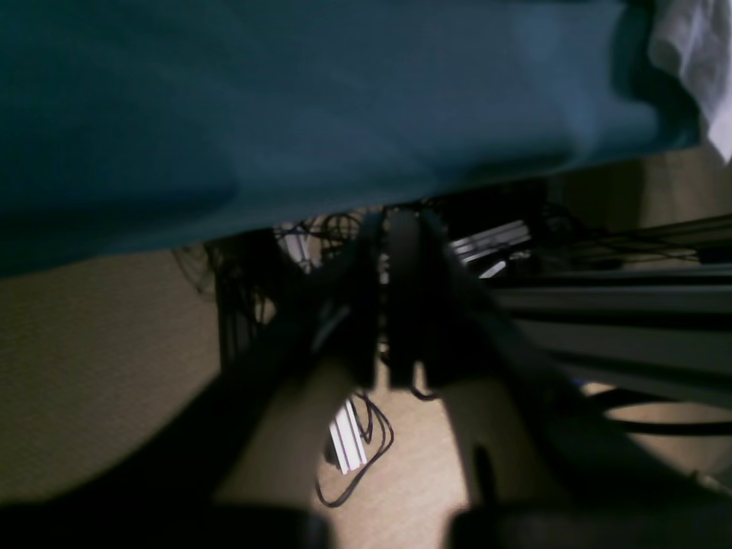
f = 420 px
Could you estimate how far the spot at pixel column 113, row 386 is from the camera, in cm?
86.3 centimetres
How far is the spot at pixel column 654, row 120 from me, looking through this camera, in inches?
10.9 inches
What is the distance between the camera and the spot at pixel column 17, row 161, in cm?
14.1 centimetres
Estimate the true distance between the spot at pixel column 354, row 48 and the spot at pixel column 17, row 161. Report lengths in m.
0.134 metres
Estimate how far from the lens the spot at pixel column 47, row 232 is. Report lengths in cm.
14.9 centimetres
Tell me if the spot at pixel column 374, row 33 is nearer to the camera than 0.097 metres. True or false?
false
